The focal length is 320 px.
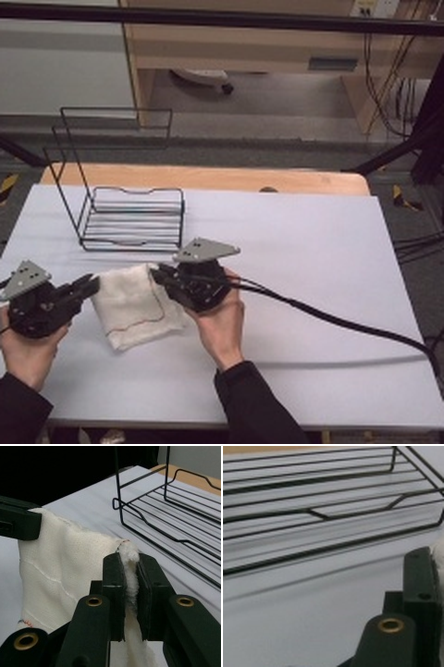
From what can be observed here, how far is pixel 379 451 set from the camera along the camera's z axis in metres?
0.415

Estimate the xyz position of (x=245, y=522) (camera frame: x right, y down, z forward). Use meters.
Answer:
(-0.073, -0.030, 0.301)

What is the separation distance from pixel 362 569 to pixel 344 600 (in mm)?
35

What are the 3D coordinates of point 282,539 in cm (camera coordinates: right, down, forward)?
(-4.0, -1.4, 28.5)

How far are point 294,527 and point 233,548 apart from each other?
0.051m

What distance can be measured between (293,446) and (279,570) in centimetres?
24.8

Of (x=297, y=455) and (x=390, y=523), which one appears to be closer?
(x=390, y=523)

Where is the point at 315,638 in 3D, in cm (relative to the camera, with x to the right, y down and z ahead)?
(-1.1, 5.3, 21.5)

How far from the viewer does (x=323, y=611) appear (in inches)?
9.06

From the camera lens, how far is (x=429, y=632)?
7.3 cm

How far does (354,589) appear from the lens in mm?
245

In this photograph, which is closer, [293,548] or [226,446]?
[293,548]

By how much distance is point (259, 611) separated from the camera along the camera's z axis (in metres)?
0.231

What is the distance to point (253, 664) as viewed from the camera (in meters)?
0.203

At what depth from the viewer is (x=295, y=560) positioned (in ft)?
0.877

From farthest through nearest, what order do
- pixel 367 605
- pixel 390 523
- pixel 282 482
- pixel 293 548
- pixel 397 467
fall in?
pixel 397 467 → pixel 282 482 → pixel 390 523 → pixel 293 548 → pixel 367 605

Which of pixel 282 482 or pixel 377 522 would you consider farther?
pixel 282 482

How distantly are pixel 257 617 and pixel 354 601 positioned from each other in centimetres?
6.5

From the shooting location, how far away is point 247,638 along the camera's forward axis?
21.7cm

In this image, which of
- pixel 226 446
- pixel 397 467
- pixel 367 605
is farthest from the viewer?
pixel 226 446

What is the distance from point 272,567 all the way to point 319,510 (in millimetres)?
83

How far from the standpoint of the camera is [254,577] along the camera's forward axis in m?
0.254

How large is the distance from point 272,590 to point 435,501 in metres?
0.195
